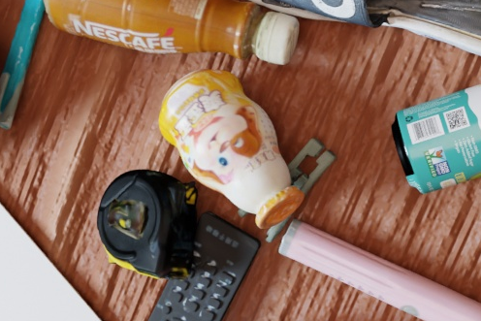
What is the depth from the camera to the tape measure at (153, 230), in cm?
60.2
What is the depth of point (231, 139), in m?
0.542
